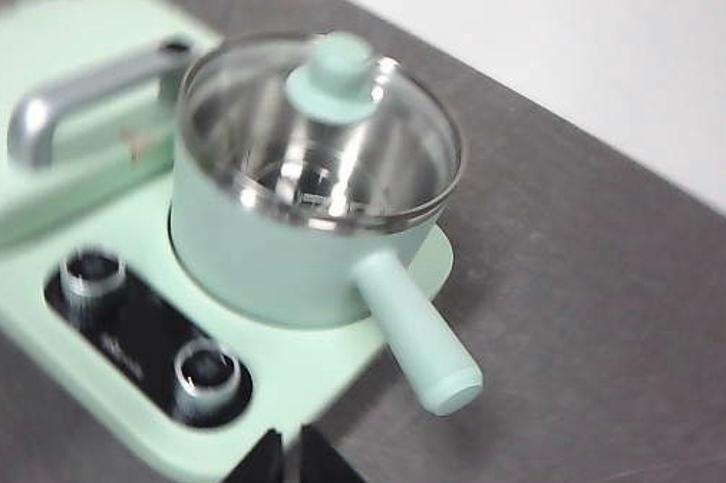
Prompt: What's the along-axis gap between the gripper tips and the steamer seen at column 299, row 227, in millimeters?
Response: 196 millimeters.

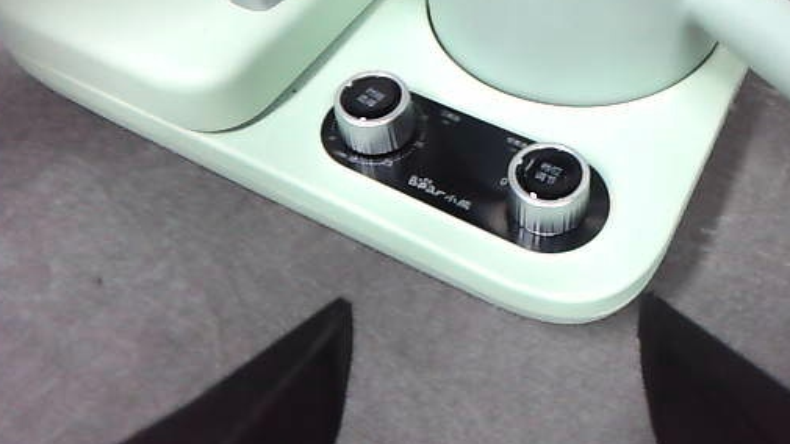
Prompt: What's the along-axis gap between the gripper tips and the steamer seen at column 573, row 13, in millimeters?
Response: 180 millimeters.

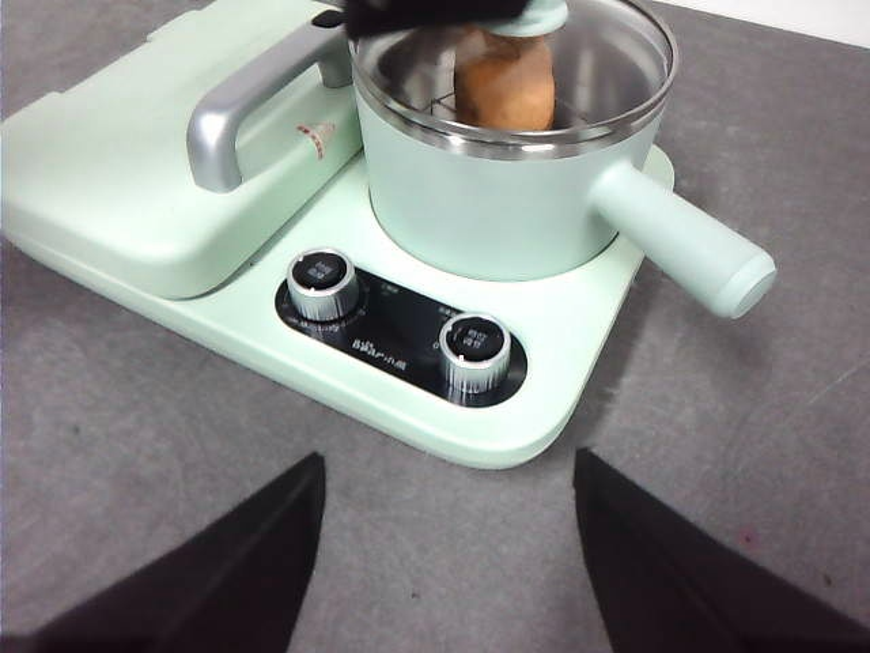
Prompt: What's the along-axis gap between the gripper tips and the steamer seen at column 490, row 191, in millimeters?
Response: 179 millimeters.

